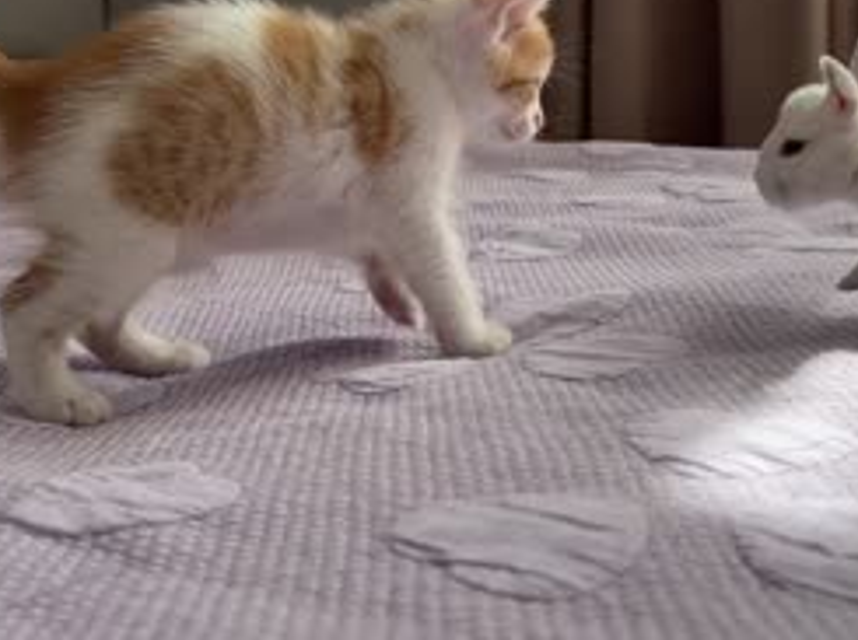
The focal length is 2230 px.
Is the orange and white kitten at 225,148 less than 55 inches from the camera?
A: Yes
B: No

A

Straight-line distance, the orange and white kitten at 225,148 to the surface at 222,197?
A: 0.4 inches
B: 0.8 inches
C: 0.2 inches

B

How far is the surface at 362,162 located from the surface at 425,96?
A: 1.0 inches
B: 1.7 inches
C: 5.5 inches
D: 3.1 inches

B

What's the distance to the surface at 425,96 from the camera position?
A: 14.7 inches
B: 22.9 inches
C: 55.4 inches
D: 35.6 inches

D

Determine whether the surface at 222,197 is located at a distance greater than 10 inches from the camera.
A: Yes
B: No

A

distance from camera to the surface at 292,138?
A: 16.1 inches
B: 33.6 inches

B

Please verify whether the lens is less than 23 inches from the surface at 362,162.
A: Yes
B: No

B

